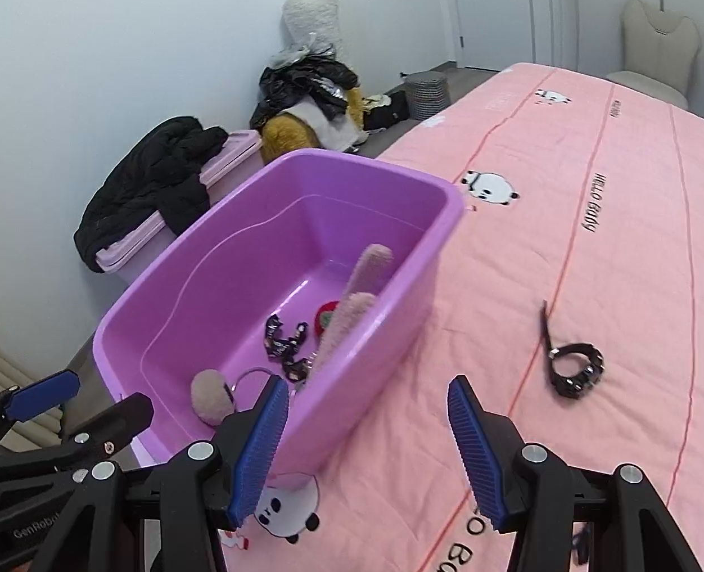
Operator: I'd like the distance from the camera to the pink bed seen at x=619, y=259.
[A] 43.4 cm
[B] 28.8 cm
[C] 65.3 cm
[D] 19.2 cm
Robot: A
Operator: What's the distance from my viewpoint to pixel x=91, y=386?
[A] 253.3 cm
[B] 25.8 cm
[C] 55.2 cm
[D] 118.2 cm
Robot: D
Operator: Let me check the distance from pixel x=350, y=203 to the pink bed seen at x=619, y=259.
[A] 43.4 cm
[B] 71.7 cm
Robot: A
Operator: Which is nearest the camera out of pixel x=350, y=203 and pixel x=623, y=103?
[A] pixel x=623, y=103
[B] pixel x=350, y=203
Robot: B
